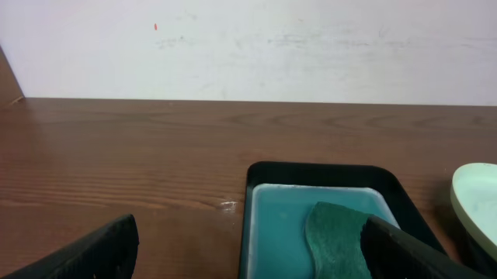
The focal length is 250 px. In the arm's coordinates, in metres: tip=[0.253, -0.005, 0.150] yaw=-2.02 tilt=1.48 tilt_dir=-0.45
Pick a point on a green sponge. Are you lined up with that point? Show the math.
Green sponge: pixel (335, 223)
Where the gripper would land if lowered straight down: below the image
Gap right in the image ≈ 0.102 m
Gap up in the image ≈ 0.129 m
Image right, in the arm's axes = (cos(yaw), sin(yaw)) = (cos(-2.02), sin(-2.02)) = (-0.434, -0.901)
Image up, in the arm's axes = (-sin(yaw), cos(yaw)) = (0.901, -0.434)
Move = gap right · image right + gap up · image up = 0.102 · (-0.434, -0.901) + 0.129 · (0.901, -0.434) = (0.072, -0.148) m
Target = tip + move = (0.253, -0.005) + (0.072, -0.148) = (0.325, -0.153) m
Length of the move = √(0.072² + (-0.148)²) = 0.165 m
Lined up (within 0.02 m)? 0.165 ≥ 0.02, so no
